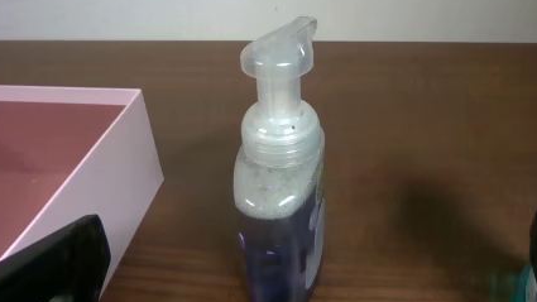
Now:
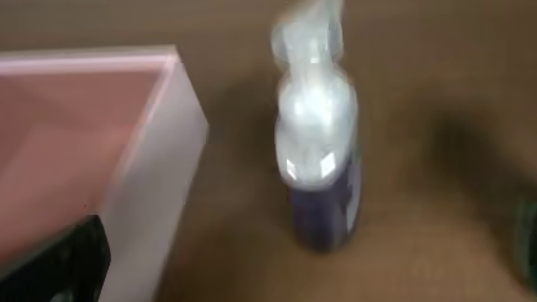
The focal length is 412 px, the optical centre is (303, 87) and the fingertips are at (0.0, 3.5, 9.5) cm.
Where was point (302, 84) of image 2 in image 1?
[268, 102]
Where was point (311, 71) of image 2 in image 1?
[278, 91]
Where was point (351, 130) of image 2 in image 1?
[317, 162]
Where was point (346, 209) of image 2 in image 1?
[306, 260]
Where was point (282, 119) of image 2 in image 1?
[243, 144]
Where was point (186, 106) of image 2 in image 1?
[141, 148]
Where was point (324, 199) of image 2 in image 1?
[282, 243]
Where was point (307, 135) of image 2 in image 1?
[269, 156]
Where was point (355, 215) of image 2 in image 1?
[316, 273]
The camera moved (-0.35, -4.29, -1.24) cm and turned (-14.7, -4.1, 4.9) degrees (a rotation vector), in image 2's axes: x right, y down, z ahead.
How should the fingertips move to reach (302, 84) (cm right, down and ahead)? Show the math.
Same point in image 1: (268, 102)
Lens distortion: small
Corrected for the turn = (268, 102) rotated by (14.7, 4.1, -4.9) degrees = (294, -3)
Shift in y = -3 − 84 = -87 px
Pixels from centre = -3 − 87 = -90 px
Depth = (focal length × move down − pixels from centre × move ahead) ÷ shift = (412 × (-4.29) − (-90) × (-1.24)) ÷ (-87) = (-1767.48 − 111.6) ÷ (-87) = -1879.08 ÷ (-87) = 21.6 cm
Right of the camera = (x − centre x) × depth ÷ focal length = (302 − 303) × 21.6 ÷ 412 = -0.1 cm
Down from the camera = (y − centre y) × depth ÷ focal length = (84 − 87) × 21.6 ÷ 412 = -0.2 cm
From the fingertips = (right, down, depth) − fingertips = (-0.1, -0.2, 21.6) − (0.0, 3.5, 9.5) = (-0.1, -3.7, 12.1) cm
Between the fingers? no
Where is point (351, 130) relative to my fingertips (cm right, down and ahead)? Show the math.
Same point in image 1: (317, 162)
Lens distortion: small
Corrected for the turn = (317, 162) rotated by (14.7, 4.1, -4.9) degrees = (348, 53)
Shift in y = 53 − 130 = -77 px
Pixels from centre = 53 − 87 = -34 px
Depth = (focal length × move down − pixels from centre × move ahead) ÷ shift = (412 × (-4.29) − (-34) × (-1.24)) ÷ (-77) = (-1767.48 − 42.16) ÷ (-77) = -1809.64 ÷ (-77) = 23.5 cm
Right of the camera = (x − centre x) × depth ÷ focal length = (351 − 303) × 23.5 ÷ 412 = 2.7 cm
Down from the camera = (y − centre y) × depth ÷ focal length = (130 − 87) × 23.5 ÷ 412 = 2.5 cm
From the fingertips = (right, down, depth) − fingertips = (2.7, 2.5, 23.5) − (0.0, 3.5, 9.5) = (2.7, -1.0, 14.0) cm
Between the fingers? no
